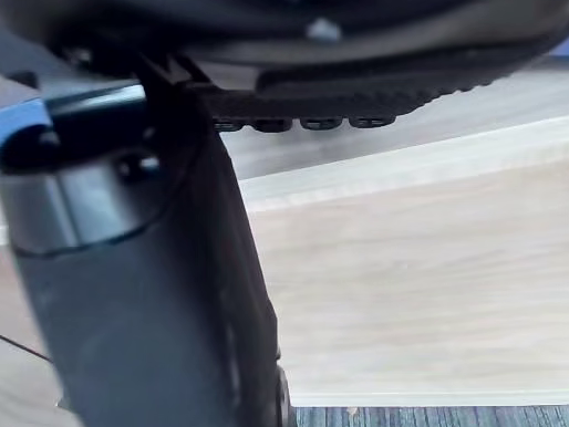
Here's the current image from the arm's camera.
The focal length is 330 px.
**How far from the camera would you say the spot at pixel x=219, y=155 is?**
~2.6 inches

**How far from the camera would you say the spot at pixel x=259, y=22 is?**
~1.9 inches

**How far from the camera would you say the spot at pixel x=313, y=60 is?**
~2.1 inches

**How far from the camera would you say the spot at pixel x=189, y=49 is?**
~2.0 inches

**How far from the camera would you say the spot at pixel x=207, y=96 is?**
~2.5 inches

